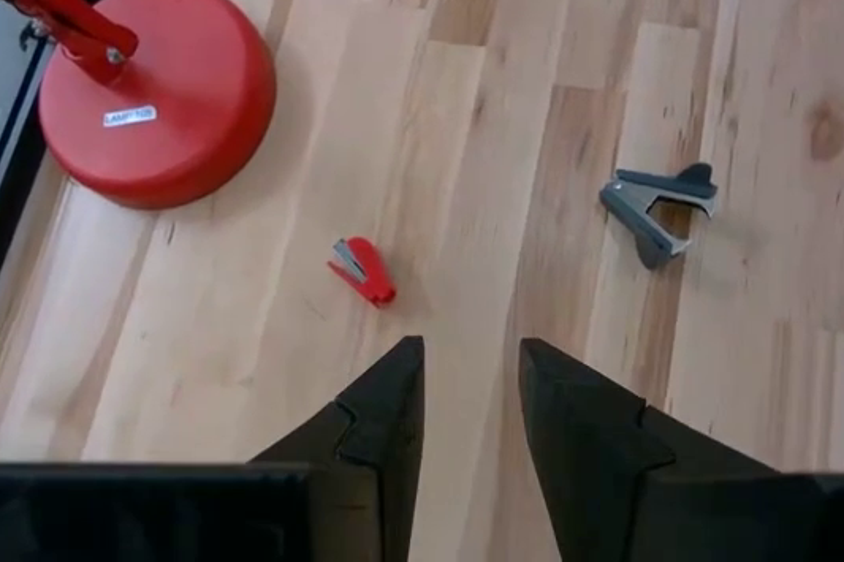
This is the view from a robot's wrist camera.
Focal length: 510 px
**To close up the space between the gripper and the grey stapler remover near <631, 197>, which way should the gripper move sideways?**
right

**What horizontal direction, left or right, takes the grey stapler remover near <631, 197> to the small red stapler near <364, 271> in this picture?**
left

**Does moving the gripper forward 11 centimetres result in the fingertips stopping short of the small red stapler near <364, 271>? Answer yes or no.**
Yes.

